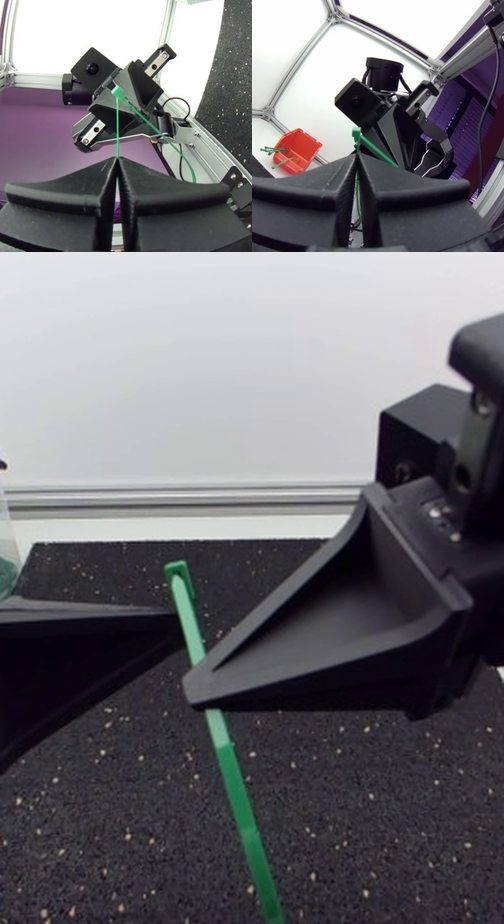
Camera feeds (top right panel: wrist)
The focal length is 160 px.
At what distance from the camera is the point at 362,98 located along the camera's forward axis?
198mm

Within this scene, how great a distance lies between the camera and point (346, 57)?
814mm

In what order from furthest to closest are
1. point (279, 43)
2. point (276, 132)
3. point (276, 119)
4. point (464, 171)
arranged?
1. point (464, 171)
2. point (276, 119)
3. point (276, 132)
4. point (279, 43)

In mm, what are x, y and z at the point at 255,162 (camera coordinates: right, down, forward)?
(-403, 132, 409)

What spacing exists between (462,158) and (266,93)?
289.5cm

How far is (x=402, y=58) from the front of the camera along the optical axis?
82.1cm

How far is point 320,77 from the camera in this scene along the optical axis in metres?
0.813

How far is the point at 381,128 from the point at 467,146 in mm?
2876

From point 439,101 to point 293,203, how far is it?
2.883m

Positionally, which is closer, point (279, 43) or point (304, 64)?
point (279, 43)

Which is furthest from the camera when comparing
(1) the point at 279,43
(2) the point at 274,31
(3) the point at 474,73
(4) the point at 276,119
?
(3) the point at 474,73

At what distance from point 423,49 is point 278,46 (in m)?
0.732

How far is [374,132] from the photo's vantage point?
172 mm

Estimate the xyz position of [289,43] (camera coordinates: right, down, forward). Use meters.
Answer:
(-0.452, -0.427, 0.651)

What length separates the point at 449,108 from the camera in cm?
265.1

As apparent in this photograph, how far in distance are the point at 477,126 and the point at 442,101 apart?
82.8 cm

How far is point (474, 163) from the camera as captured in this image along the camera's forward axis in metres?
2.211

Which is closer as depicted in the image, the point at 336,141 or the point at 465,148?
the point at 336,141

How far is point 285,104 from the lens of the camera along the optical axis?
2.662 feet

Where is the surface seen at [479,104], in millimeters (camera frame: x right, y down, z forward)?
(1887, -348, 2492)

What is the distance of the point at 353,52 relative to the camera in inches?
32.05

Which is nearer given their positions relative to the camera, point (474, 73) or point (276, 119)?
point (276, 119)

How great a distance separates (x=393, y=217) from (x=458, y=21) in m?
0.608
